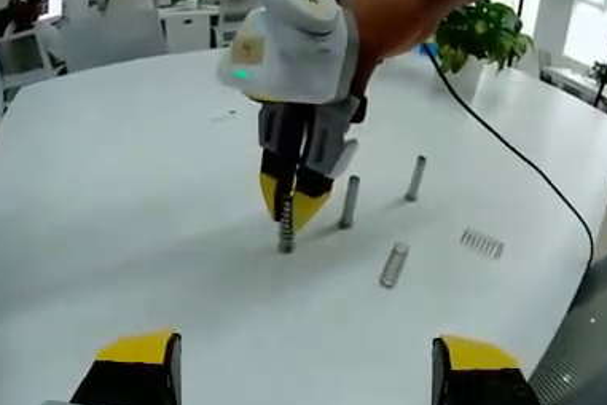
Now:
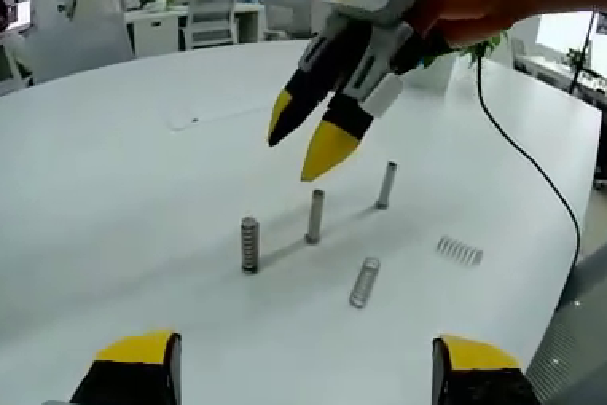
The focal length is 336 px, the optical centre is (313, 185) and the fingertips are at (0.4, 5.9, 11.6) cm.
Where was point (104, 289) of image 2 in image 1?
[129, 267]
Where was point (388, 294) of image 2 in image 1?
[415, 278]
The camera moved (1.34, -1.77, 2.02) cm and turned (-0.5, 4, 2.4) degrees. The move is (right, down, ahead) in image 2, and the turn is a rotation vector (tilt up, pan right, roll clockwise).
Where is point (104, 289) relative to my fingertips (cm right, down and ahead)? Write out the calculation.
In image 1: (129, 267)
Lens distortion: too large to triangulate
Estimated depth ≈ 25.4 cm
Right of the camera ≈ -19.0 cm
Down from the camera ≈ 9.5 cm
From the fingertips = (right, down, depth) - fingertips = (-19.0, 9.5, 25.4) - (0.4, 5.9, 11.6) = (-19.4, 3.6, 13.8) cm
Between the fingers? no
